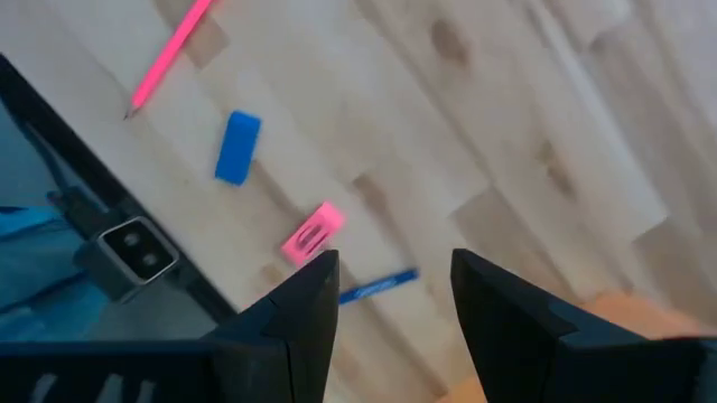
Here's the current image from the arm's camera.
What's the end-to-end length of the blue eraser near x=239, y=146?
5.1 cm.
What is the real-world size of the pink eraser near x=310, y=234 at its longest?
5.3 cm.
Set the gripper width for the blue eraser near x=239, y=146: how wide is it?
2.3 cm.
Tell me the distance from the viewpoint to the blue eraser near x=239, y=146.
25.9 cm.
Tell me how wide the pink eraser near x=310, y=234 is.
2.3 cm.
